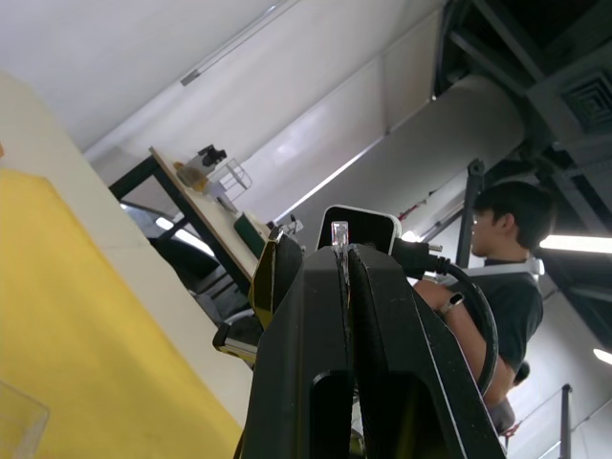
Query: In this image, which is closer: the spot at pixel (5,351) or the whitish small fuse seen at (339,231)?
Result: the whitish small fuse seen at (339,231)
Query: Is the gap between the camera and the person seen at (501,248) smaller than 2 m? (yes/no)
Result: yes
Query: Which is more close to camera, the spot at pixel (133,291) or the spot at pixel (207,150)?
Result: the spot at pixel (133,291)
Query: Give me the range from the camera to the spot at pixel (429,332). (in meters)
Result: around 0.066 m
